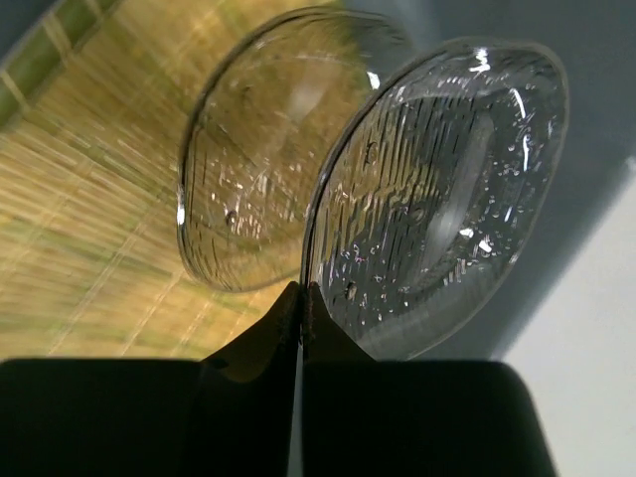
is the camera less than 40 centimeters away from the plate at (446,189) yes
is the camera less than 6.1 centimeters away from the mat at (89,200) no
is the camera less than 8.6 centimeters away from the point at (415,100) no
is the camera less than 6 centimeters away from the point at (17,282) no
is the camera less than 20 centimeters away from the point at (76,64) yes
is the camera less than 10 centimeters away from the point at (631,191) no
